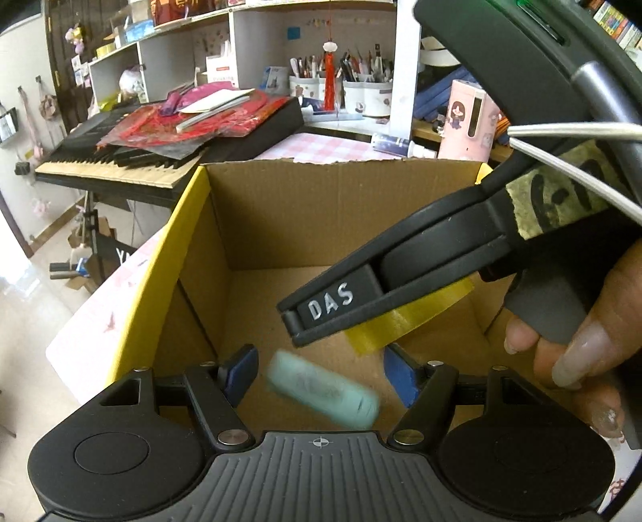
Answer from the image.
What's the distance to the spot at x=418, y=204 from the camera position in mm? approximately 247 mm
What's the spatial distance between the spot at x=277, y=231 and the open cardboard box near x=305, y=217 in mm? approximately 29 mm
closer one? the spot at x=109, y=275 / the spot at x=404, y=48 the spot at x=404, y=48
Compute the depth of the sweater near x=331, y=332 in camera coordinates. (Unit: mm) not visible
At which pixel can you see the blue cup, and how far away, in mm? blue cup not visible
